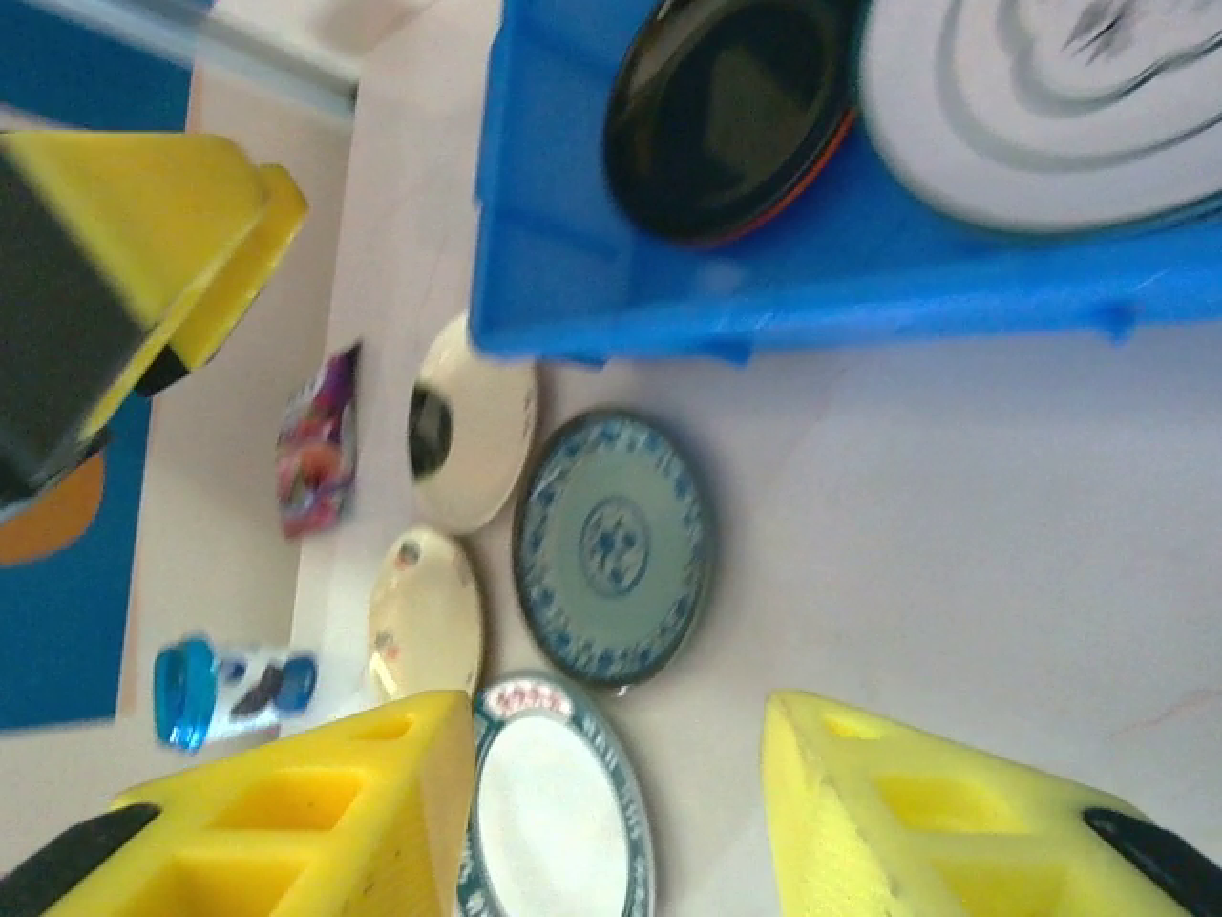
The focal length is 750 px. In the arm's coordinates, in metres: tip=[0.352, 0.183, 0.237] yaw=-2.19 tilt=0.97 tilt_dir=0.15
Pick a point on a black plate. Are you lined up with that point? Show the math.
Black plate: at (728, 113)
Going straight down, the gripper lands at: (1092, 641)
Error right in the picture: about -0.123 m
Error up in the picture: about 0.240 m
Picture right, in the arm's axes = (cos(yaw), sin(yaw)) = (cos(-2.19), sin(-2.19)) = (-0.580, -0.814)
Picture up, in the arm's axes = (-sin(yaw), cos(yaw)) = (0.814, -0.580)
Move = error right * picture right + error up * picture up = -0.123 * (-0.580, -0.814) + 0.240 * (0.814, -0.580) = (0.267, -0.039) m
Goal = tip + move = (0.352, 0.183) + (0.267, -0.039) = (0.619, 0.144) m
Length of the move = sqrt(0.267^2 + (-0.039)^2) = 0.270 m
Lined up (within 0.02 m)? 0.270 >= 0.02, so no
